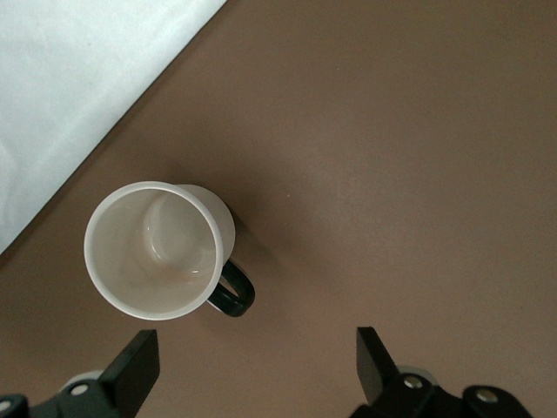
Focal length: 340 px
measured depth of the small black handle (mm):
265
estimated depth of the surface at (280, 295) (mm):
316
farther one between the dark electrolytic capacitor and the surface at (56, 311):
no dark electrolytic capacitor in view
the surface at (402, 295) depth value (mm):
314
